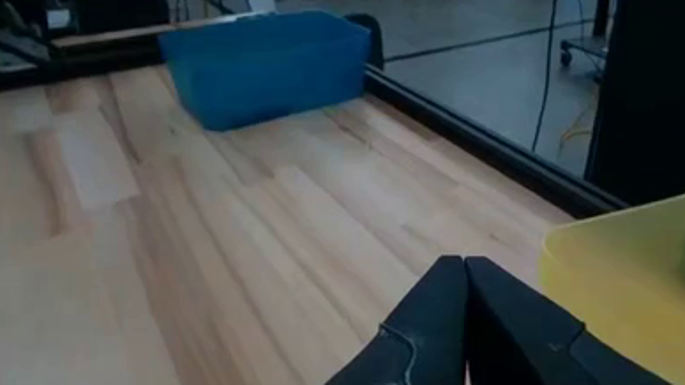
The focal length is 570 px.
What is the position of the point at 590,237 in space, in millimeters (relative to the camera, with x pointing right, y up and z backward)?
(127, -23, -281)

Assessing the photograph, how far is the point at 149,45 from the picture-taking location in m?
0.741

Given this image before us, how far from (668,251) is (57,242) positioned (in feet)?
1.267

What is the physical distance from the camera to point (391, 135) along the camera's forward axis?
0.526m

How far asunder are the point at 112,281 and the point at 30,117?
0.312 m

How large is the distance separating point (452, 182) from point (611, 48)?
4.395 feet

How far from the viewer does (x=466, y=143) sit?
1.604ft

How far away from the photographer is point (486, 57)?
3.184 metres

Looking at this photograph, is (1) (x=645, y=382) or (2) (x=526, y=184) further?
(2) (x=526, y=184)

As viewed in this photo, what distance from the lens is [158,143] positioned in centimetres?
52.9

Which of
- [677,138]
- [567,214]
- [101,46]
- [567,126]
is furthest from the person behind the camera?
[567,126]

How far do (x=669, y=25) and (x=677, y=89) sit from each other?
0.165 meters

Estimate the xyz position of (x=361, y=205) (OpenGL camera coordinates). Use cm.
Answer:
(1.5, -1.0, -42.5)

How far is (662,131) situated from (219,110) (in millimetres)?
1360

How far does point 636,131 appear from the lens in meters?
1.538

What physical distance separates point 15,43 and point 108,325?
515 mm

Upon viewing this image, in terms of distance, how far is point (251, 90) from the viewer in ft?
1.783

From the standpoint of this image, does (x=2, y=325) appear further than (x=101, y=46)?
No

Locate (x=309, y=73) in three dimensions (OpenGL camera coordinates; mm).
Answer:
(-30, 116, -563)

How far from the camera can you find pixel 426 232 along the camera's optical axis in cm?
39.1

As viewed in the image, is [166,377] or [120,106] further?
[120,106]

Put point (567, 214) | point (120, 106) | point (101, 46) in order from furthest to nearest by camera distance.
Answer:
1. point (101, 46)
2. point (120, 106)
3. point (567, 214)

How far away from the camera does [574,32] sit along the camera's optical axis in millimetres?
3487
